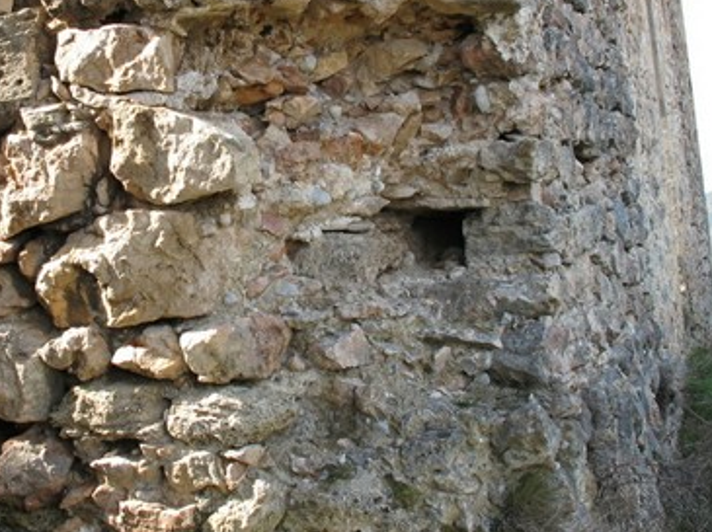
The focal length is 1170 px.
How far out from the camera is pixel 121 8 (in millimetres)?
3608

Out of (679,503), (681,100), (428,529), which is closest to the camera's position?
(428,529)

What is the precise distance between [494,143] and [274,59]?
0.77 m

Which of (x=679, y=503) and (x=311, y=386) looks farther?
(x=679, y=503)

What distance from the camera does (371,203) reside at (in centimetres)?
388

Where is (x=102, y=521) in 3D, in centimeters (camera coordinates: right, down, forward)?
(-79, 80, 364)

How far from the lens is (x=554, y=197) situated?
4148 mm

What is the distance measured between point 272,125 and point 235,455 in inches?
40.9

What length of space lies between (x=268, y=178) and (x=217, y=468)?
907 mm

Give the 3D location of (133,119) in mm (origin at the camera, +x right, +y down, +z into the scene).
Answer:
(-680, -448, 3529)

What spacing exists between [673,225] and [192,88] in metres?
5.91

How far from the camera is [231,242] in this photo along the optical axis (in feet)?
11.8

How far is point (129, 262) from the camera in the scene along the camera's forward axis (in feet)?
11.5

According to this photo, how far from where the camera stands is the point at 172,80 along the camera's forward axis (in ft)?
11.7

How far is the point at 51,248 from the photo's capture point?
12.2ft

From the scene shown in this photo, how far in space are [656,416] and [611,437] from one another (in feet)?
4.63

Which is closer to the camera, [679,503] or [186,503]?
[186,503]

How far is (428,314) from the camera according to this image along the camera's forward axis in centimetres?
383

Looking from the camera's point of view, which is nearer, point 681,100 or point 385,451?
point 385,451

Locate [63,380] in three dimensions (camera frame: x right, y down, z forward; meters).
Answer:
(-0.94, 0.37, 3.71)

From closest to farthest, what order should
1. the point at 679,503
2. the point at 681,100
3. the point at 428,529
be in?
the point at 428,529, the point at 679,503, the point at 681,100

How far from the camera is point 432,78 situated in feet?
13.0

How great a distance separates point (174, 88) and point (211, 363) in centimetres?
86
